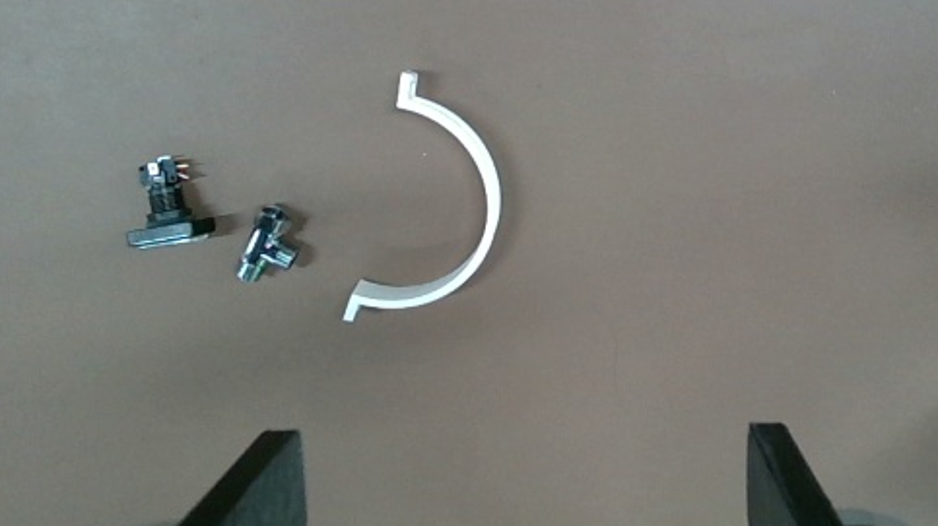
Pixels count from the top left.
- In which direction and by how much should the end effector translate sideways to align with the white curved strip?
Options: 14.4 cm to the left | 14.4 cm to the right
- 14.4 cm to the left
- Is the gripper going to be short of the white curved strip even after moving 21 cm in the direction it points?
Options: No | Yes
- Yes
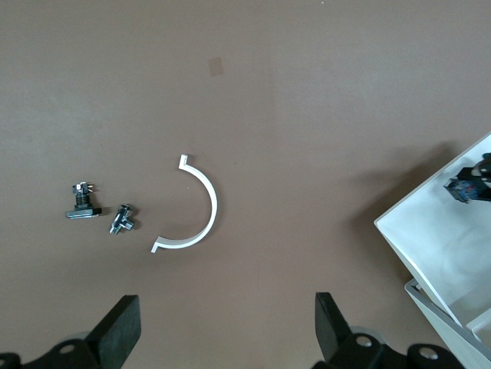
- In which direction and by how much should the end effector translate sideways to align with the white curved strip?
Options: 14.8 cm to the right | 14.8 cm to the left
- 14.8 cm to the left
- Is the gripper going to be short of the white curved strip even after moving 60 cm in the direction it points?
Options: No | Yes
- No
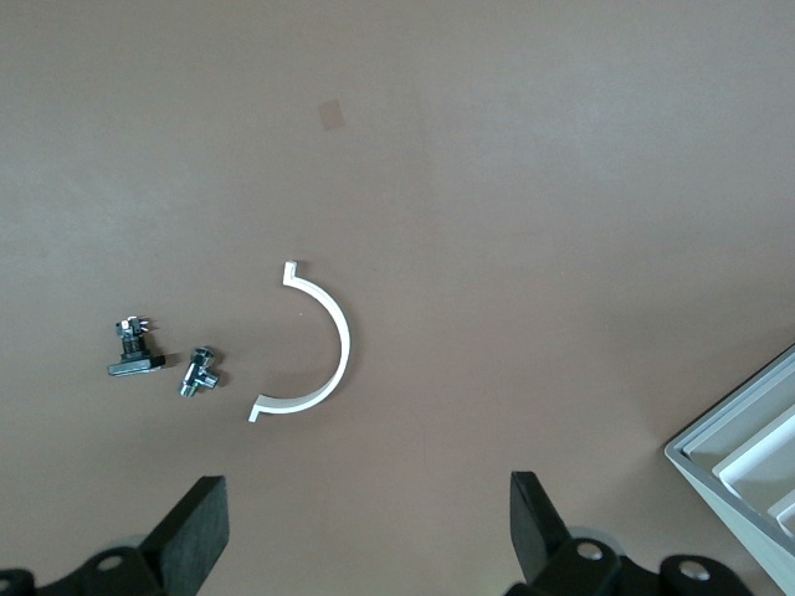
- In which direction and by how much should the end effector translate sideways to align with the white curved strip?
Options: 14.9 cm to the right | 14.9 cm to the left
- 14.9 cm to the left
- Is the gripper going to be short of the white curved strip even after moving 80 cm in the direction it points?
Options: No | Yes
- No
